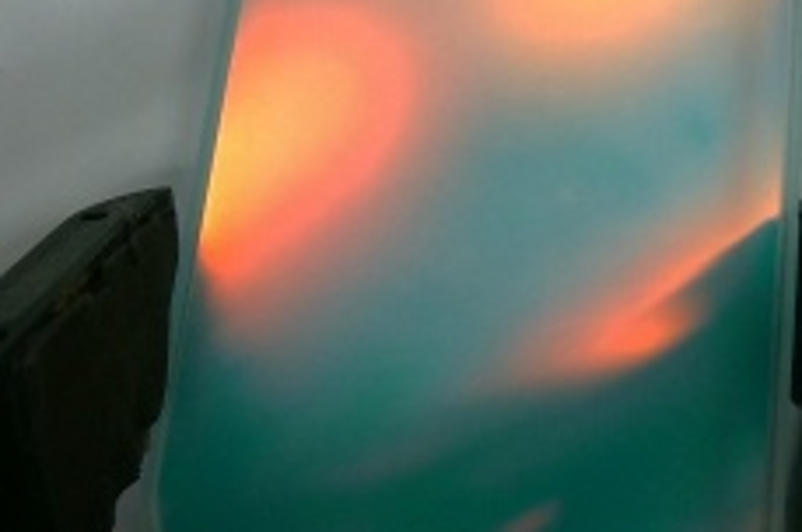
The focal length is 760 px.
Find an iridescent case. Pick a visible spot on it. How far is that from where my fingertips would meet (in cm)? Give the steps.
Where the fingertips would meet: at (474, 264), depth ≈ 11.4 cm
Iridescent case: at (467, 439), depth ≈ 8.7 cm
Ahead = object depth - fingertip depth = 8.7 - 11.4 = -2.7 cm
Right of the fingertips ≈ -0.3 cm
Down from the fingertips ≈ 1.8 cm
Distance = √(ahead² + right² + down²) = √((-2.7)² + (-0.3)² + 1.8²) = 3.3 cm
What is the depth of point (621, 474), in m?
0.086
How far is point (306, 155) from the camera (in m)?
0.094
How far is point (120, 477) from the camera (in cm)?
7.5
